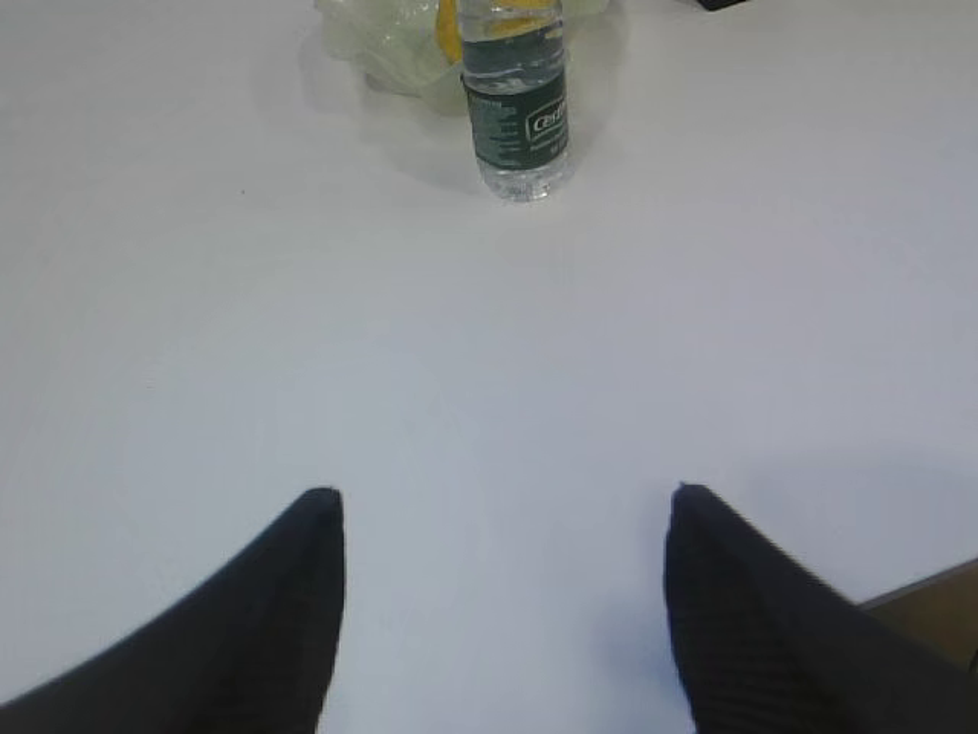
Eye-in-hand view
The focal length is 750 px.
* **Fingers up or down in cam image for the bottle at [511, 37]:** up
* **gripper lateral delta to the bottle:** right: 0.6cm
* **gripper approach distance the bottle:** 32.9cm
